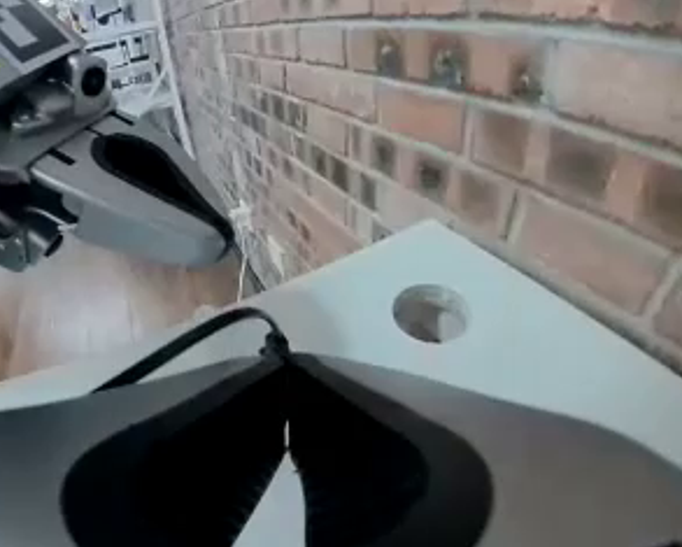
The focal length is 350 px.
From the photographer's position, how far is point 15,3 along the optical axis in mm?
93

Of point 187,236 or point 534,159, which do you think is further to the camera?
point 534,159

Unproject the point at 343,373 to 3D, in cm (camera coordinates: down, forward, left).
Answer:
(3.0, 10.7, -0.1)

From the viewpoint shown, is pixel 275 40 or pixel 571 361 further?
pixel 275 40

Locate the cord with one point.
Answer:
(180, 341)

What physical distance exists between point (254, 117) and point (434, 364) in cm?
66.0

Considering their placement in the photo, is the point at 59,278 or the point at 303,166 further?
the point at 59,278

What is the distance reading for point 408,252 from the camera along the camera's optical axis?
1.063 ft

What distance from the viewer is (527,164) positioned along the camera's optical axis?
0.809 feet

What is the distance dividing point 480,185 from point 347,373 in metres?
0.244

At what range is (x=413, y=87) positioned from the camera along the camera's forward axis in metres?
0.302

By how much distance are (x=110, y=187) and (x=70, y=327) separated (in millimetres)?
1492

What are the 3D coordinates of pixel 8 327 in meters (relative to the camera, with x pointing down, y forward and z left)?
(0.333, 1.184, 1.421)

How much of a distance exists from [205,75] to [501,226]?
1052 millimetres

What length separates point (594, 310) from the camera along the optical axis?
24.9 cm

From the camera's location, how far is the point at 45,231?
14.7cm

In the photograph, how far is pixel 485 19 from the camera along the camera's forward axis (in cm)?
20.9

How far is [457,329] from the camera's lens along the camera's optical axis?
28.4 cm
